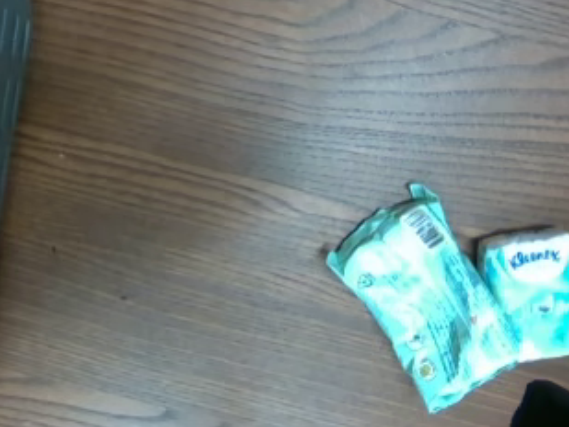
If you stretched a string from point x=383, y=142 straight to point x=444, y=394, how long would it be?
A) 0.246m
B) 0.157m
B)
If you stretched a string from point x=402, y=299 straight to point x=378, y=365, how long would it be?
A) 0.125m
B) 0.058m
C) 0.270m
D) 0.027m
B)
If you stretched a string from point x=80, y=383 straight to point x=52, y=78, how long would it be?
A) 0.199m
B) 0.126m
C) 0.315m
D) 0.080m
A)
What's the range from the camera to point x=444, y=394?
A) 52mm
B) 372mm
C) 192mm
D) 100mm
B)
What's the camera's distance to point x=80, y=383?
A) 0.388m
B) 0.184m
A)
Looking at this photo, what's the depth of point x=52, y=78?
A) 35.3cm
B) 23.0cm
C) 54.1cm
A)
